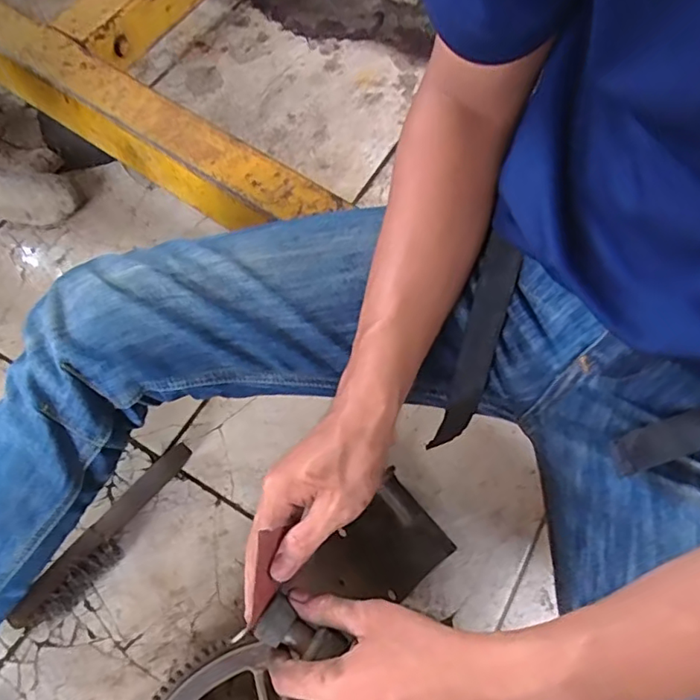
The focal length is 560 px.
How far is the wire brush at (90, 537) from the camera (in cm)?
58.7
